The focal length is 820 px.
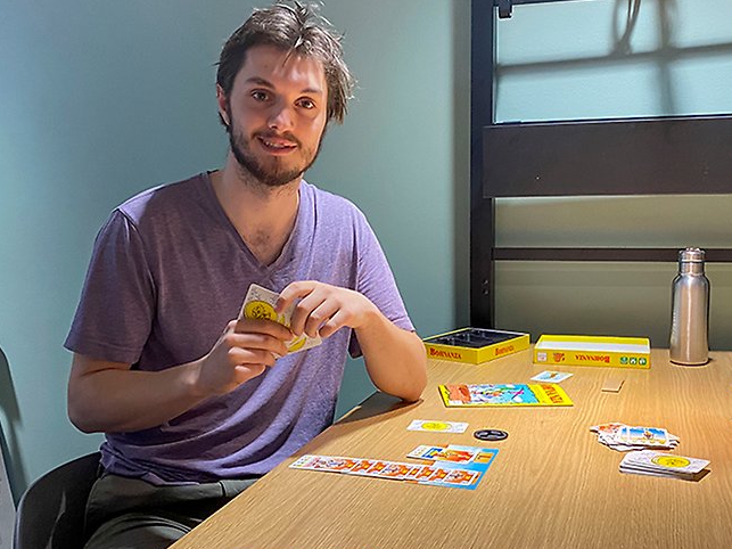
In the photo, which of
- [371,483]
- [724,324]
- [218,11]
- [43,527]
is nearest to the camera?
[371,483]

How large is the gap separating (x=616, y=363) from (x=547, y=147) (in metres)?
0.55

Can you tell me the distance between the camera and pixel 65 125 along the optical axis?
2436 mm

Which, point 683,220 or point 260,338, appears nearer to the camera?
point 260,338

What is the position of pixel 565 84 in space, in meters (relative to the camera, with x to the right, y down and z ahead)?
(0.48, -0.46, 1.97)

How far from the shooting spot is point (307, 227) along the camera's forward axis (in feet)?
5.18

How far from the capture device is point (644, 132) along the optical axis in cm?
183

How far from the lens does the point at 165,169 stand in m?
2.35

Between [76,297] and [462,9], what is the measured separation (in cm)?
138

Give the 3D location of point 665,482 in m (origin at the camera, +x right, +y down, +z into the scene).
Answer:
(0.39, 0.27, 1.03)

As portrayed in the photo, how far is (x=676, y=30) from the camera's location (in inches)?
73.3

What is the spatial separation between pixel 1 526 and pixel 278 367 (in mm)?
1468

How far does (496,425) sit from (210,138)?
1348 mm

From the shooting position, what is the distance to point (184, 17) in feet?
7.53

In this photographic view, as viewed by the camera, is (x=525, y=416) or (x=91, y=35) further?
(x=91, y=35)

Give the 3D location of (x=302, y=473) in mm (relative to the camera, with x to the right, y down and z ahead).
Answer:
(-85, 267, 1104)

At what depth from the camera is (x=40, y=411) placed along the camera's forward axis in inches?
100

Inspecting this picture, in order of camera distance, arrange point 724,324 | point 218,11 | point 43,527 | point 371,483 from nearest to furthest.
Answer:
point 371,483 → point 43,527 → point 724,324 → point 218,11

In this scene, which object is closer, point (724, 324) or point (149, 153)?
point (724, 324)

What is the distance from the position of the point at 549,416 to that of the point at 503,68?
1.02 metres

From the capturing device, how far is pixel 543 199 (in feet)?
6.59

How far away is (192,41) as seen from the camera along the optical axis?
2.30 metres

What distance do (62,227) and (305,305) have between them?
57.4 inches
